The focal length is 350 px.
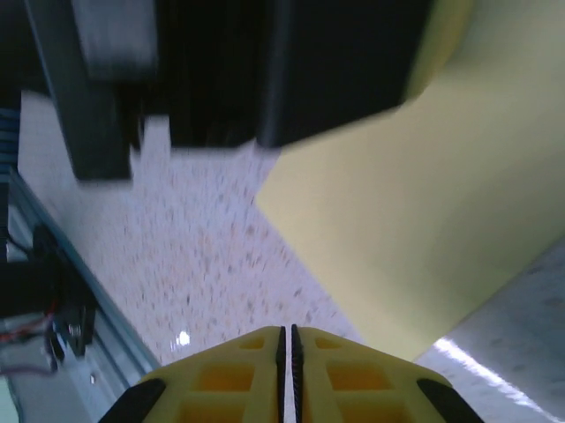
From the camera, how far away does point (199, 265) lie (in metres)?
0.210

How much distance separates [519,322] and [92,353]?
1.226 ft

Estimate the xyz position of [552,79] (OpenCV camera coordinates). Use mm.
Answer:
(74, -37, 94)

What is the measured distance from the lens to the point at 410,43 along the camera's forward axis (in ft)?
0.239

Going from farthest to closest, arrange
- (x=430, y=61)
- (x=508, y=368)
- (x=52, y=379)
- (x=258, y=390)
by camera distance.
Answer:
1. (x=52, y=379)
2. (x=508, y=368)
3. (x=430, y=61)
4. (x=258, y=390)

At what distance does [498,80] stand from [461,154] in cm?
2.3

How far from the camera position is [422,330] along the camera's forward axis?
0.392 feet

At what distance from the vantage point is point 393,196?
12.6 cm

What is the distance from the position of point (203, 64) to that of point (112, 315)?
294 millimetres

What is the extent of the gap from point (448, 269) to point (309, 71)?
81 mm

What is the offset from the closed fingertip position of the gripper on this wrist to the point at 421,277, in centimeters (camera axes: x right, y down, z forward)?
(4.6, -1.3, 2.7)

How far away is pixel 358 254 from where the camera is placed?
13.6 cm

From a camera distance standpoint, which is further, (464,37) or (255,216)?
(255,216)

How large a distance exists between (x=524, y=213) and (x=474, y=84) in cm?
4.2

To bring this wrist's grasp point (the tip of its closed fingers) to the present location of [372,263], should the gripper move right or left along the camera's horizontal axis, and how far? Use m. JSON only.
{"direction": "right", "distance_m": 0.033}

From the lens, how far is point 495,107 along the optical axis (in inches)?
4.05

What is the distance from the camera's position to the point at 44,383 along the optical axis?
1.553ft

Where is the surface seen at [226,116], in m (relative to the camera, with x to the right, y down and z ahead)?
(-0.014, -0.024, 0.083)

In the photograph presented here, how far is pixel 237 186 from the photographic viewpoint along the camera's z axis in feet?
0.604

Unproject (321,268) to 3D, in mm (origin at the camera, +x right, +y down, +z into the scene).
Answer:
(16, 23, 149)

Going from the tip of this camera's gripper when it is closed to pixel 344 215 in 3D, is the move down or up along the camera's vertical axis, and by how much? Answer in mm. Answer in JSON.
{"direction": "up", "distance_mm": 34}

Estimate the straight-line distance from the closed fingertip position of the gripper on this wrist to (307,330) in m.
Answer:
0.011

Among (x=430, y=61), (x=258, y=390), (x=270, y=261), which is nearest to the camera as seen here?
(x=258, y=390)

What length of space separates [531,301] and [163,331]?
220 mm

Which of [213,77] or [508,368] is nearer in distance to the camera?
[213,77]

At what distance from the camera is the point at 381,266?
0.425 feet
